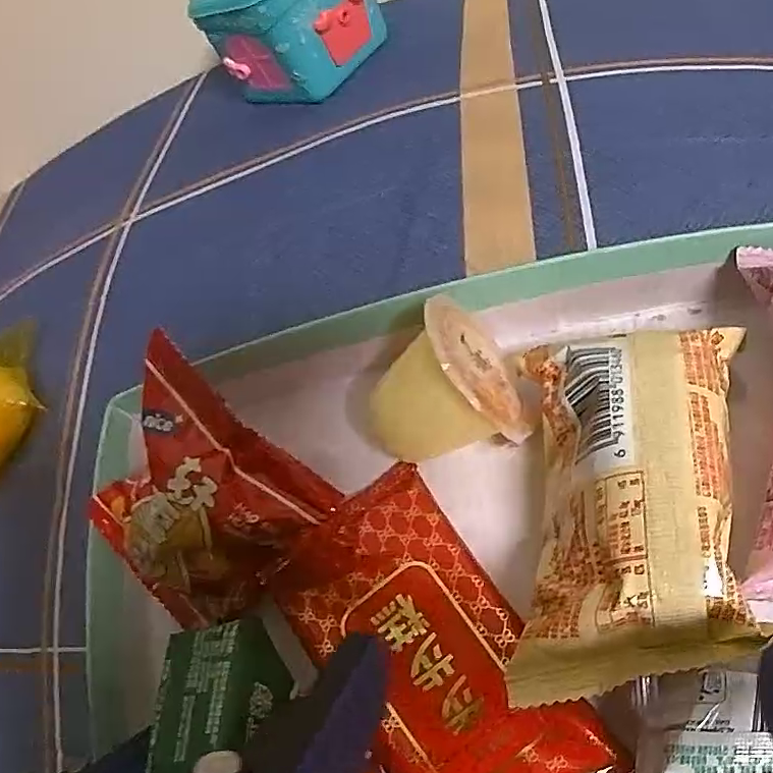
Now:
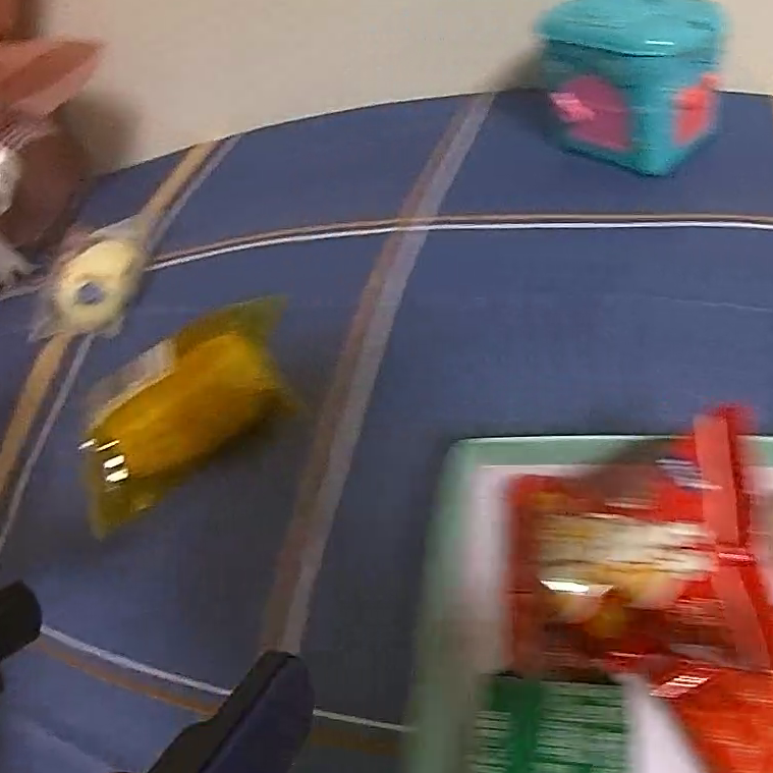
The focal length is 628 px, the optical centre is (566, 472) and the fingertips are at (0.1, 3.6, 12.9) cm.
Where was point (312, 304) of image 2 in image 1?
[59, 317]
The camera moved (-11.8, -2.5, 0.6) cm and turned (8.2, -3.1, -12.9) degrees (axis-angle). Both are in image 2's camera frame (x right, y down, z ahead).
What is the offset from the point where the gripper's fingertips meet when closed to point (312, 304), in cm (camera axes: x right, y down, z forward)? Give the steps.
Match in image 1: (59, 317)
Lens distortion: too large to triangulate
Estimated depth ≈ 27.0 cm
Right of the camera ≈ -11.9 cm
Down from the camera ≈ -7.8 cm
Offset = (right, down, depth) − fingertips = (-11.9, -7.8, 27.0) − (0.1, 3.6, 12.9) = (-12.0, -11.4, 14.1) cm
Is that point where the fingertips would close? no
